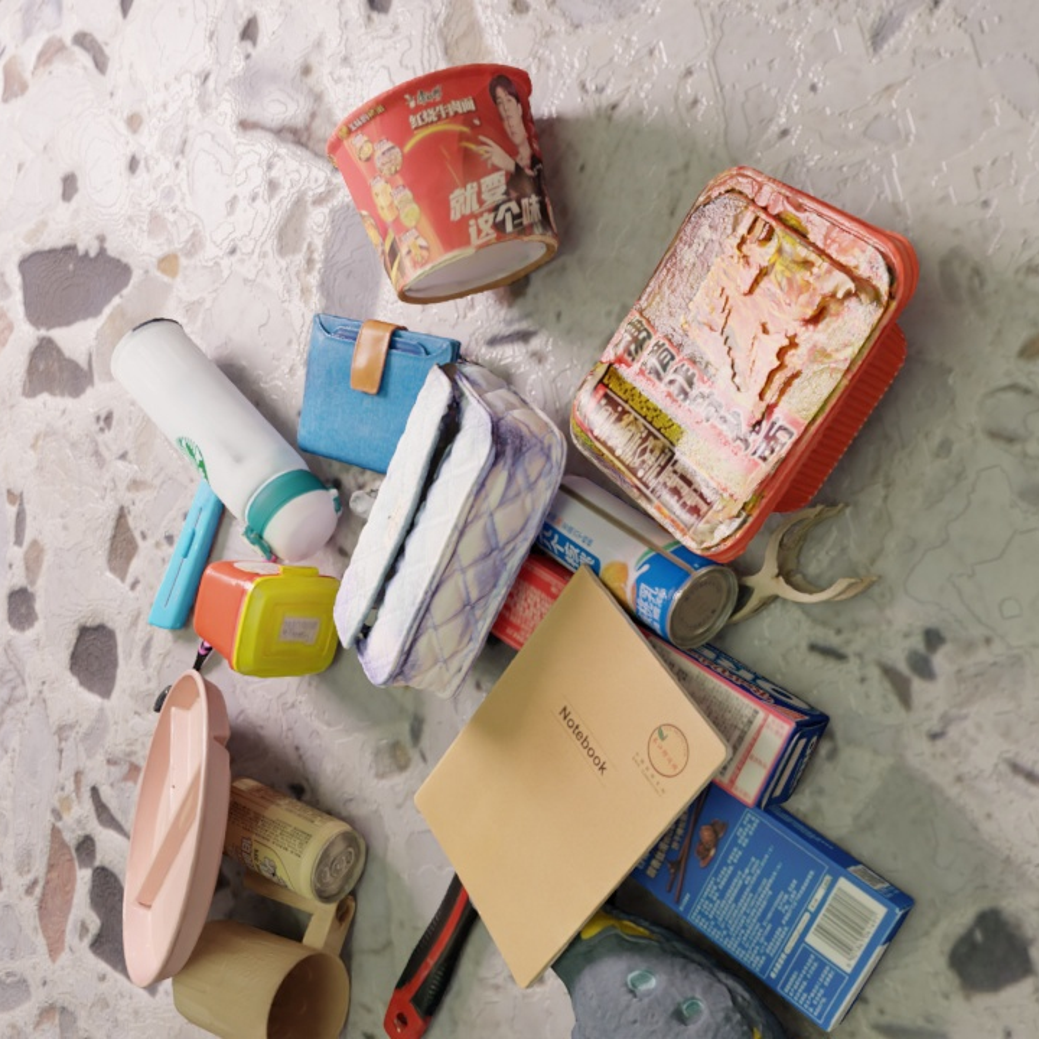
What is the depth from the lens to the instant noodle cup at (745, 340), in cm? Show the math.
Edge pixels: (847, 212), (655, 519)
Real span parallel to the image plane ≈ 19.7 cm
Span in pixels = √((847 − 655)² + (519 − 212)²) = 362 px
Focal length ≈ 1320 px
Distance = focal length × real span / span in pixels = 1320 × 19.7 / 362 = 71.8 cm
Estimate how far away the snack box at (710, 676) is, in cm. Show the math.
Edge pixels: (510, 593), (804, 770)
Real span parallel to the image plane ≈ 20.3 cm
Span in pixels = √((804 − 510)² + (770 − 593)²) = 343 px
Distance = focal length × real span / span in pixels = 1320 × 20.3 / 343 = 78.1 cm
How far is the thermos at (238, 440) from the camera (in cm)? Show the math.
Edge pixels: (124, 334), (322, 550)
Real span parallel to the image plane ≈ 21.8 cm
Span in pixels = √((322 − 124)² + (550 − 334)²) = 293 px
Distance = focal length × real span / span in pixels = 1320 × 21.8 / 293 = 98.2 cm
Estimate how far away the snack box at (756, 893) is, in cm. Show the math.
Edge pixels: (681, 816), (875, 969)
Real span parallel to the image plane ≈ 14.1 cm
Span in pixels = √((875 − 681)² + (969 − 816)²) = 247 px
Distance = focal length × real span / span in pixels = 1320 × 14.1 / 247 = 75.4 cm
